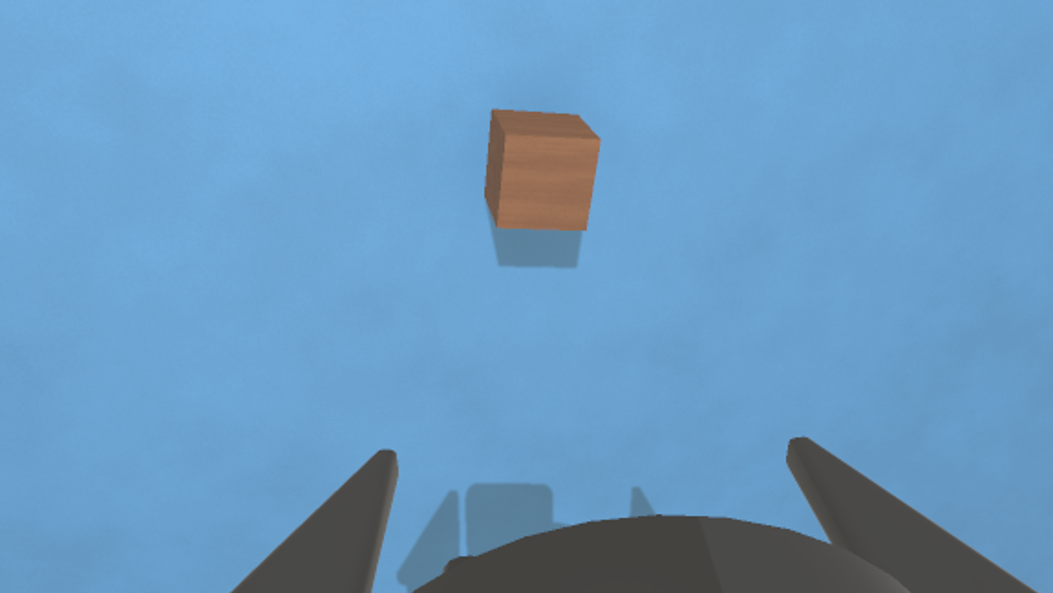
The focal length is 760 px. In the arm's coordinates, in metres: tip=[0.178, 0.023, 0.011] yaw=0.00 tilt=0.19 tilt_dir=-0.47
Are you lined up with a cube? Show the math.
Cube: pixel (540, 171)
Where the gripper would land: (498, 223)
Offset right in the picture ≈ 0.013 m
Offset up in the picture ≈ 0.014 m
Picture right, in the arm's axes = (cos(yaw), sin(yaw)) = (cos(0.00), sin(0.00)) = (1.000, 0.000)
Picture up, in the arm's axes = (-sin(yaw), cos(yaw)) = (0.000, 1.000)
Move = offset right × picture right + offset up × picture up = 0.013 × (1.000, 0.000) + 0.014 × (0.000, 1.000) = (0.013, 0.014) m
Goal = tip + move = (0.178, 0.023) + (0.013, 0.014) = (0.191, 0.037) m
Distance to move = √(0.013² + 0.014²) = 0.019 m
Lined up (within 0.02 m)? 0.019 < 0.02, so yes
